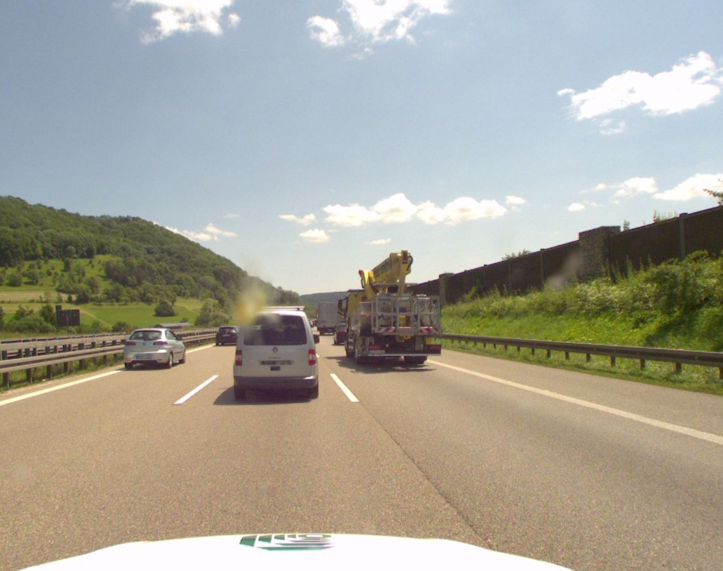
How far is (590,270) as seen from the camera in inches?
1258

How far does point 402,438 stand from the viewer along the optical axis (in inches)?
291

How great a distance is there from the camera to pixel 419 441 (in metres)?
7.16

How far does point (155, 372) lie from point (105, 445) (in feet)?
37.1

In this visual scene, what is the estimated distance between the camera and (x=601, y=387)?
508 inches

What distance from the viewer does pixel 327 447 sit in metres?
6.78

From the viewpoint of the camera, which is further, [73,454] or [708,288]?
[708,288]

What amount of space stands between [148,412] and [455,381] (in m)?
7.74

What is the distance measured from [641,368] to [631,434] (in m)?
8.62

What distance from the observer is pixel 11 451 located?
20.3 ft

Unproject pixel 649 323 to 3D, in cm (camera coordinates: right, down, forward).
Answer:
(987, 140, 2158)

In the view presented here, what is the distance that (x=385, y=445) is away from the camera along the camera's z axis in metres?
6.82

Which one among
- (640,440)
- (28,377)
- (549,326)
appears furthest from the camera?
(549,326)

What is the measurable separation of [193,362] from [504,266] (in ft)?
93.0

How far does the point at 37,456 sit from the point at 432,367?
45.8ft

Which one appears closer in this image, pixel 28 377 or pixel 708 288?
pixel 28 377

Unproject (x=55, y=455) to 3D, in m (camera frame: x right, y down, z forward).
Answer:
(-3.64, 1.98, 6.11)

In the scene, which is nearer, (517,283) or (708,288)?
(708,288)

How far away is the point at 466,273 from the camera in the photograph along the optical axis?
5203 cm

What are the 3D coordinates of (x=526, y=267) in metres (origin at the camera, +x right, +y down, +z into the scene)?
(10.66, -1.10, 40.19)

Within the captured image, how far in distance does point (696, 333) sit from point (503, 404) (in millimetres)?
10999

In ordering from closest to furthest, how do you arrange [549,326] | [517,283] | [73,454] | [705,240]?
[73,454], [705,240], [549,326], [517,283]

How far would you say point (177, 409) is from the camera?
380 inches
